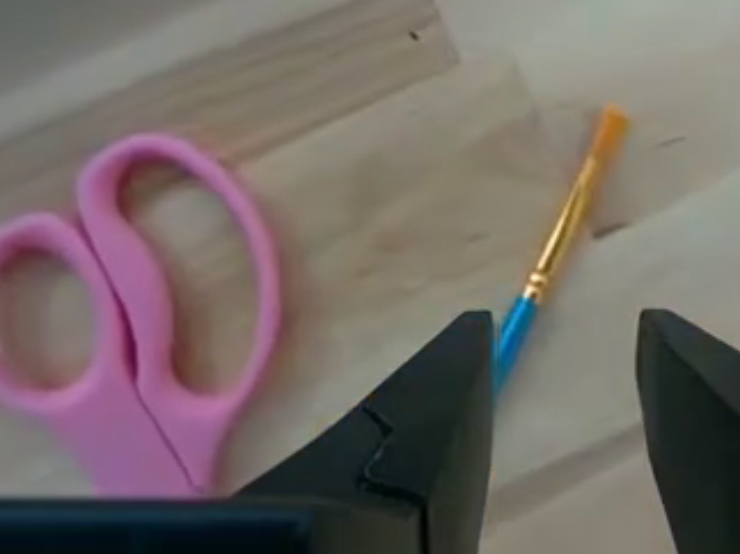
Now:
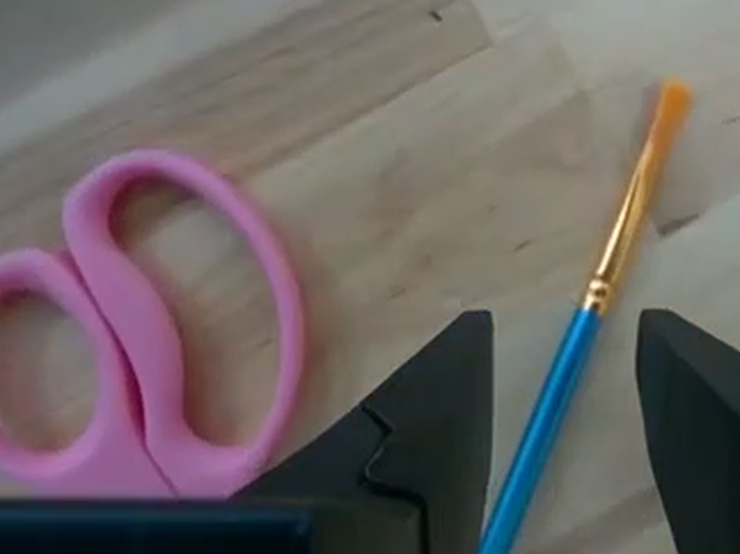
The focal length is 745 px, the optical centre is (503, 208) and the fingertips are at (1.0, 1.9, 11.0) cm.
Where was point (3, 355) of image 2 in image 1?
[14, 303]
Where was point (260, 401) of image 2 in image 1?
[238, 357]
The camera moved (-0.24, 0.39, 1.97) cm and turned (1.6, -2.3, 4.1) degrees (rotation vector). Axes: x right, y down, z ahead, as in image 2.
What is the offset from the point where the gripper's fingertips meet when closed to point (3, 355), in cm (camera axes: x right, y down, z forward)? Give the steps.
Match in image 1: (14, 303)
Lens distortion: small
With the camera's turn undone = (14, 303) rotated by (-1.6, 2.3, -4.1) degrees = (62, 355)
Shift in x = 62 − 3 = 59 px
Pixels from centre = 62 − 503 = -441 px
Depth = (focal length × move right − pixels from centre × move ahead) / shift = (745 × (-0.24) − (-441) × 1.97) / 59 = (-178.8 − (-868.77)) / 59 = 689.97 / 59 = 11.7 cm
Right of the camera = (x − centre x) × depth / focal length = (3 − 503) × 11.7 / 745 = -7.9 cm
Down from the camera = (y − centre y) × depth / focal length = (355 − 208) × 11.7 / 745 = 2.3 cm
Offset = (right, down, depth) − fingertips = (-7.9, 2.3, 11.7) − (1.0, 1.9, 11.0) = (-8.9, 0.4, 0.7) cm
Would closing now pinch that exact spot? no
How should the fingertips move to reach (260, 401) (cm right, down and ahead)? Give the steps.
Match in image 1: (238, 357)
Lens distortion: small
With the camera's turn undone = (238, 357) rotated by (-1.6, 2.3, -4.1) degrees = (282, 394)
Shift in x = 282 − 260 = 22 px
Pixels from centre = 282 − 503 = -221 px
Depth = (focal length × move right − pixels from centre × move ahead) / shift = (745 × (-0.24) − (-221) × 1.97) / 22 = (-178.8 − (-435.37)) / 22 = 256.57 / 22 = 11.7 cm
Right of the camera = (x − centre x) × depth / focal length = (260 − 503) × 11.7 / 745 = -3.8 cm
Down from the camera = (y − centre y) × depth / focal length = (401 − 208) × 11.7 / 745 = 3.0 cm
Offset = (right, down, depth) − fingertips = (-3.8, 3.0, 11.7) − (1.0, 1.9, 11.0) = (-4.8, 1.1, 0.7) cm
Would closing now pinch that exact spot? maybe
